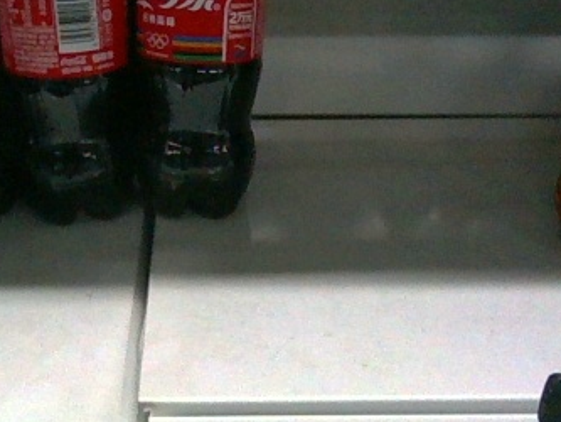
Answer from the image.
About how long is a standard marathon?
A standard marathon is about 42.2 kilometres long.

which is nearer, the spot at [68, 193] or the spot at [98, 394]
The spot at [98, 394].

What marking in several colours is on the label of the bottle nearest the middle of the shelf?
It has coloured stripes running across the lower part of the label.

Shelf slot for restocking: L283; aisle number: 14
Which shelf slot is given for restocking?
The shelf slot for restocking is L283.

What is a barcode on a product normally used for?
It is scanned to identify the product, such as at a checkout.

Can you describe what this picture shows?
Dark soft drink bottles with red labels stand at the left of a mostly empty pale shelf, with small parts of other things cut off at the right edge.

